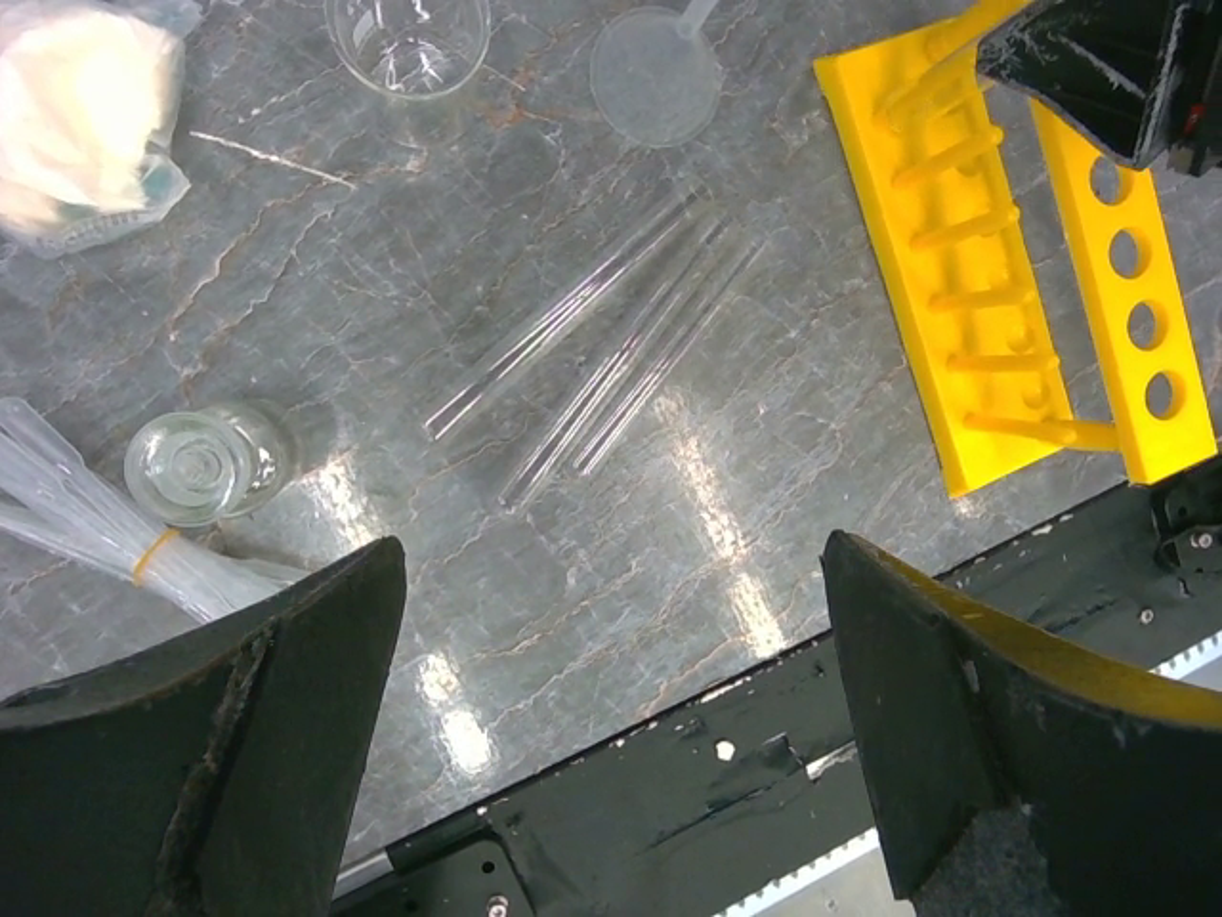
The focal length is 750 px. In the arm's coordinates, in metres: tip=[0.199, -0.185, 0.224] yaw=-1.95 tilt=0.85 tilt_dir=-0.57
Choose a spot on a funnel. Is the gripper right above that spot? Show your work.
Funnel: pixel (655, 73)
Where the gripper would land: (528, 478)
Gap right in the picture ≈ 0.062 m
Gap up in the picture ≈ 0.192 m
Picture right, in the arm's axes = (cos(yaw), sin(yaw)) = (cos(-1.95), sin(-1.95)) = (-0.370, -0.929)
Picture up, in the arm's axes = (-sin(yaw), cos(yaw)) = (0.929, -0.370)
Move = gap right × picture right + gap up × picture up = 0.062 × (-0.370, -0.929) + 0.192 × (0.929, -0.370) = (0.155, -0.129) m
Target = tip + move = (0.199, -0.185) + (0.155, -0.129) = (0.354, -0.314) m
Length of the move = √(0.155² + (-0.129)²) = 0.202 m
Lined up (within 0.02 m)? 0.202 ≥ 0.02, so no
